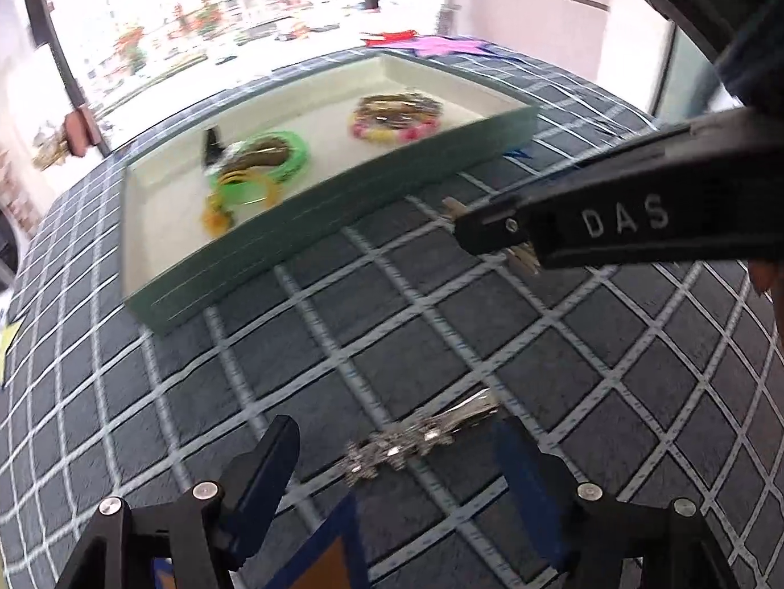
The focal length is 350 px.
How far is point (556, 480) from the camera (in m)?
0.074
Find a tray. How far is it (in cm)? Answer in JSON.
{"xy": [334, 213], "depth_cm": 17.4}
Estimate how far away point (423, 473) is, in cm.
11.8
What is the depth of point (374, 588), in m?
0.096
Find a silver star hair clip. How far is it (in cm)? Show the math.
Location: (420, 441)
Edge pixels: (340, 472), (496, 401)
Size in the image = √((496 - 340)² + (472 - 401)²) = 171 px
Real size ≈ 6.3 cm
Depth = focal length × real size / size in the image = 350 × 6.3 / 171 = 12.9 cm
